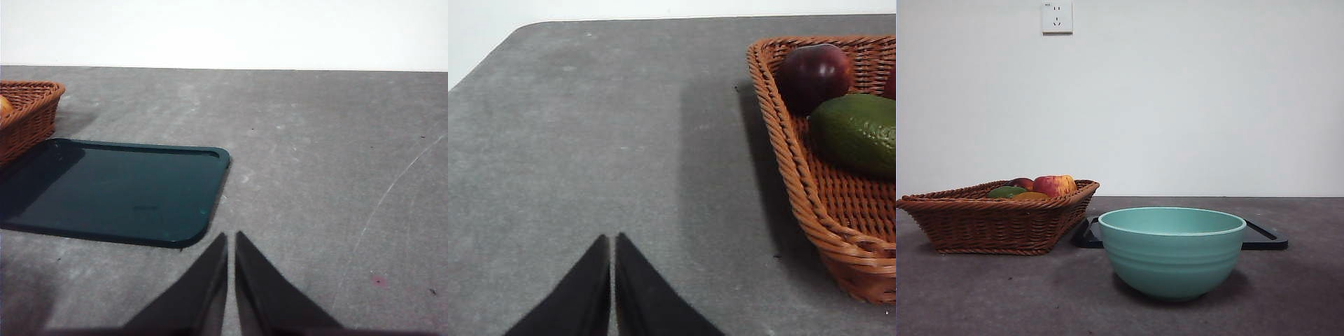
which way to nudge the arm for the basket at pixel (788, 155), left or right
right
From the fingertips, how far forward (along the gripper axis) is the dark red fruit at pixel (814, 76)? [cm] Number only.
24.7
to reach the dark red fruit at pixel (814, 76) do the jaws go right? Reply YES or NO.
YES
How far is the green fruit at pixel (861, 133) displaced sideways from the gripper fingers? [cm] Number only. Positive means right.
16.6
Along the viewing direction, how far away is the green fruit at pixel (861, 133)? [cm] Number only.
28.2
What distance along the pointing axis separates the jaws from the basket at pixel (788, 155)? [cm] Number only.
12.6
